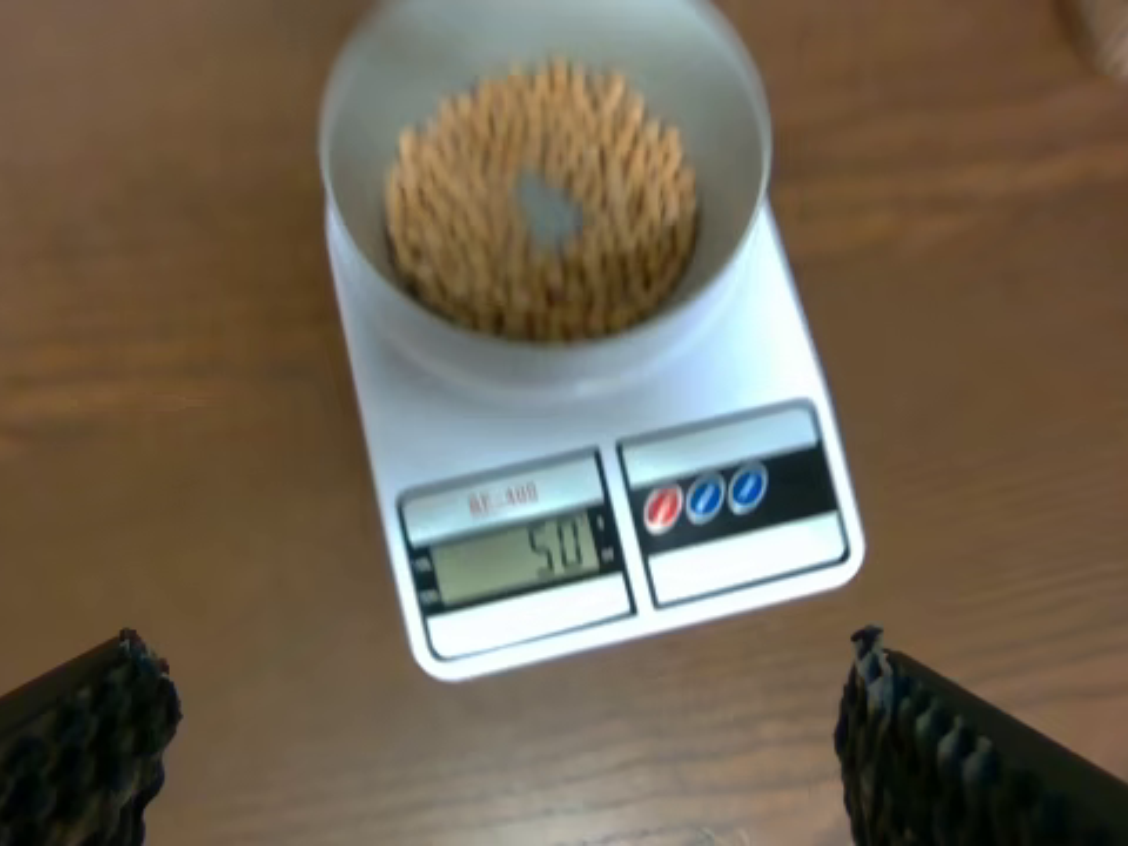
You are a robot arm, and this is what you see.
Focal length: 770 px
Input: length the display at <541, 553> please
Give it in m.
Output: 0.051 meters
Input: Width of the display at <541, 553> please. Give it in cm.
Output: 1.9 centimeters
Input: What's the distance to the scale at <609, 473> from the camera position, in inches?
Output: 9.8 inches
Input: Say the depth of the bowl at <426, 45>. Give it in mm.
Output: 220 millimeters
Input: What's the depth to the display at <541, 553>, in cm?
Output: 24.7 centimeters
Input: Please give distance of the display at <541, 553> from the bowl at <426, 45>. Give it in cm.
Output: 15.7 centimeters
